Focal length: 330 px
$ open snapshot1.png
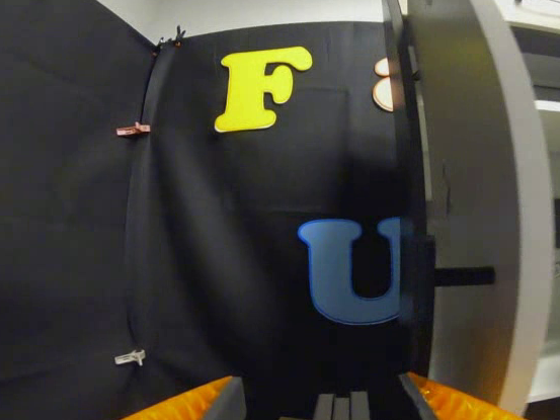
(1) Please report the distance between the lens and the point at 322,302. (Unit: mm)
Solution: The depth is 846 millimetres.
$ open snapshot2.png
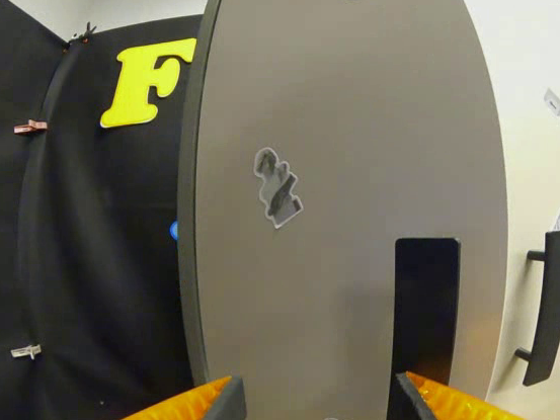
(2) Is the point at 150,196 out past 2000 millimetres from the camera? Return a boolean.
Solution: False
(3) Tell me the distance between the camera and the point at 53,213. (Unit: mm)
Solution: Estimated at 784 millimetres.
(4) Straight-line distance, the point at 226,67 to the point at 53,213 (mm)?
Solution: Close to 801 millimetres.
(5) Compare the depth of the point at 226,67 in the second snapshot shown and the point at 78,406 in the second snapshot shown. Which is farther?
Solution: The point at 78,406 in the second snapshot shown sits farther back.
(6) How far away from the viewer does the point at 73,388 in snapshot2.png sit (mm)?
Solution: That's 723 millimetres.
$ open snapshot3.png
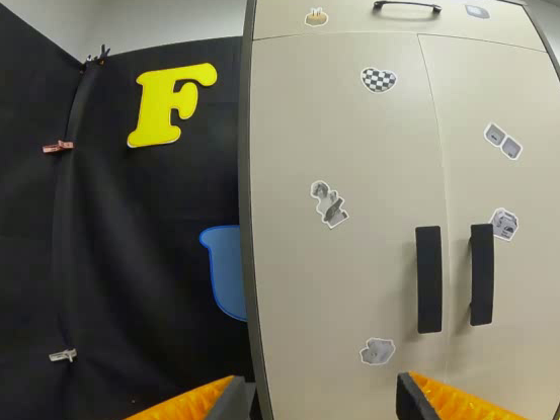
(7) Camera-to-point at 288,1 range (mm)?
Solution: The camera is 471 millimetres from the point at 288,1.
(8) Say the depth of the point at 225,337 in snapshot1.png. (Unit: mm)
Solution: Roughly 861 millimetres.
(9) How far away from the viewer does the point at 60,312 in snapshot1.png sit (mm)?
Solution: I'd estimate 580 millimetres.
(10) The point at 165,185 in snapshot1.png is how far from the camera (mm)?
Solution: 912 millimetres.
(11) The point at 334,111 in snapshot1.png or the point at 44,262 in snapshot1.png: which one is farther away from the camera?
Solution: The point at 334,111 in snapshot1.png is the farther one.
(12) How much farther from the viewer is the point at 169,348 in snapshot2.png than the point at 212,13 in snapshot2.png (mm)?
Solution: 472 millimetres more distance.
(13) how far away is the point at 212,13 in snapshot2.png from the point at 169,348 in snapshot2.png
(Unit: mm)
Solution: The distance is about 877 millimetres.
